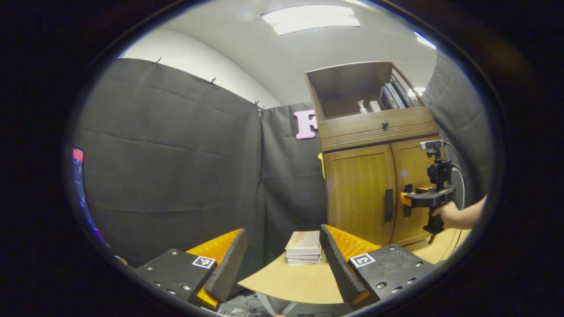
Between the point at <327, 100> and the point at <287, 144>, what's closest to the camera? Going with the point at <327, 100>.
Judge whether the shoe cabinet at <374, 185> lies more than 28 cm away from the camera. Yes
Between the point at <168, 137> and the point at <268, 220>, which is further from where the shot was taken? The point at <268, 220> is further.
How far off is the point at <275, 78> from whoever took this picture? I'd say 235.9 cm.
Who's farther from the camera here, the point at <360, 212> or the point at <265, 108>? The point at <265, 108> sits farther back.
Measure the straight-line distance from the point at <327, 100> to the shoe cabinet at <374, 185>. About 82.1 cm.
